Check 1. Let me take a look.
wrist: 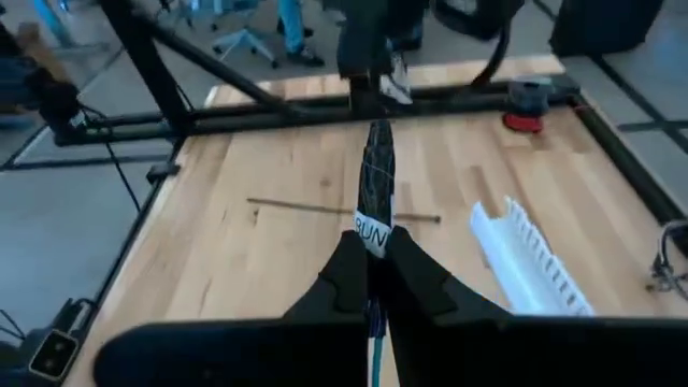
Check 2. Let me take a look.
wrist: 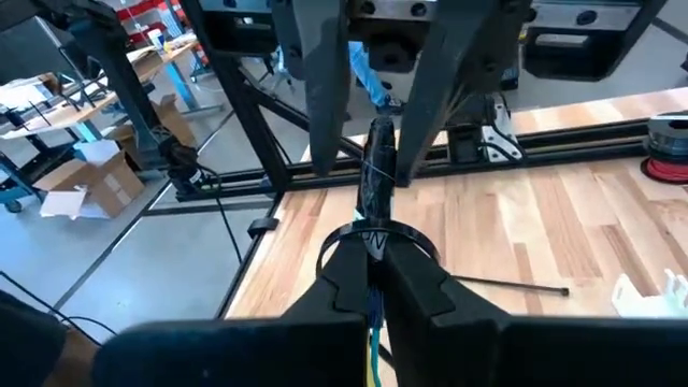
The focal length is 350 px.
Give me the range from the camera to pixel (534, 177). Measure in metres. 0.542 meters
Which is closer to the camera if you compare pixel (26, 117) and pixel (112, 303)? pixel (112, 303)
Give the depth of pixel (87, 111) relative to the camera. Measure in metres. 2.192 meters
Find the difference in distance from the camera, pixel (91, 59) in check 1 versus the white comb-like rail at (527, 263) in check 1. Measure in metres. 2.518 meters
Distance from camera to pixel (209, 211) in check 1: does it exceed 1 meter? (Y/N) N
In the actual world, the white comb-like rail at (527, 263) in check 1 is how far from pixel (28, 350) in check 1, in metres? 0.556 meters
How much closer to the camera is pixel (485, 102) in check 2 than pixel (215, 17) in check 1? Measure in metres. 2.685 meters
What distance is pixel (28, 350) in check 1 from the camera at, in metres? 0.357 meters
